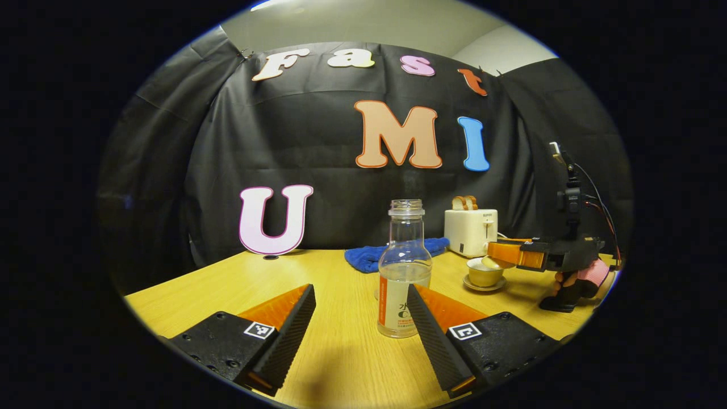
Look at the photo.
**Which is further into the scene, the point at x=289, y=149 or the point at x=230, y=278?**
point at x=289, y=149

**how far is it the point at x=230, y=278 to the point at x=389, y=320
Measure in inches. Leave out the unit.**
15.0

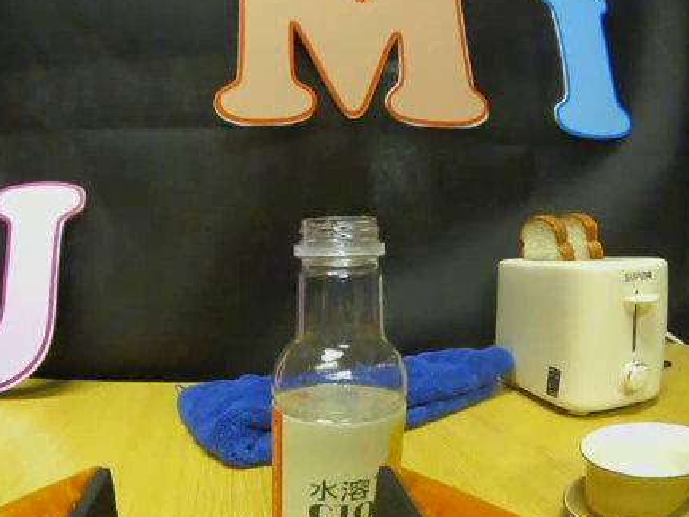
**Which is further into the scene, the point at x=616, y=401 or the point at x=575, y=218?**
point at x=575, y=218

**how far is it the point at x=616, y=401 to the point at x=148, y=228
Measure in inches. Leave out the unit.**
20.9

